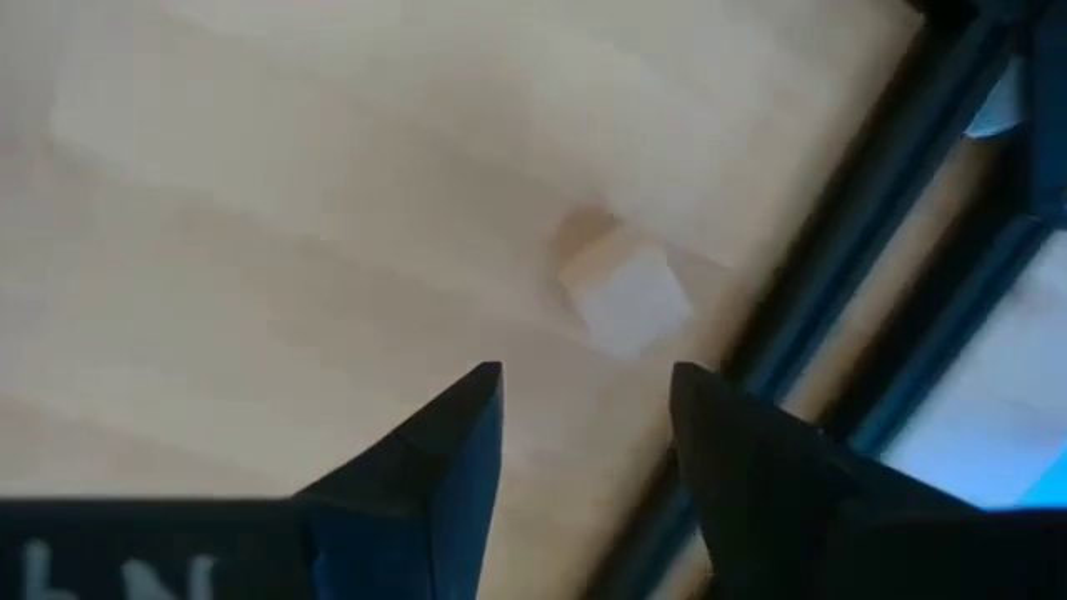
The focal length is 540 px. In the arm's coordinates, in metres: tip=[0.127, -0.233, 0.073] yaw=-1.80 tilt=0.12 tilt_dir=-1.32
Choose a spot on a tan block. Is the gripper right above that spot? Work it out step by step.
Tan block: at (622, 292)
Where the gripper would land: (541, 286)
Error right in the picture ~ 0.023 m
Error up in the picture ~ 0.003 m
Picture right, in the arm's axes = (cos(yaw), sin(yaw)) = (cos(-1.80), sin(-1.80)) = (-0.227, -0.974)
Picture up, in the arm's axes = (-sin(yaw), cos(yaw)) = (0.974, -0.227)
Move = error right * picture right + error up * picture up = 0.023 * (-0.227, -0.974) + 0.003 * (0.974, -0.227) = (-0.002, -0.023) m
New position = tip + move = (0.127, -0.233) + (-0.002, -0.023) = (0.125, -0.256) m
Length of the move = sqrt((-0.002)**2 + (-0.023)**2) = 0.023 m
Lined up (within 0.02 m)? 0.023 >= 0.02, so no
